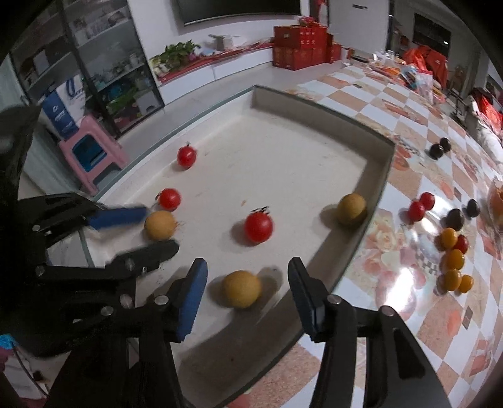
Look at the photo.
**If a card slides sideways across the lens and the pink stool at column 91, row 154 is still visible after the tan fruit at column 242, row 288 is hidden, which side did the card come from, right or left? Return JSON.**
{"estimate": "right"}

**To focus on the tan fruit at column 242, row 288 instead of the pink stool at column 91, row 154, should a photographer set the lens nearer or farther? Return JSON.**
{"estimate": "nearer"}

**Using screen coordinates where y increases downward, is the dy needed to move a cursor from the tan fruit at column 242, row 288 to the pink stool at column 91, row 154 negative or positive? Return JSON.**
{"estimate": "negative"}

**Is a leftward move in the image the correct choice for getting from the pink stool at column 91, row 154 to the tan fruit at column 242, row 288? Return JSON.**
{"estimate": "no"}

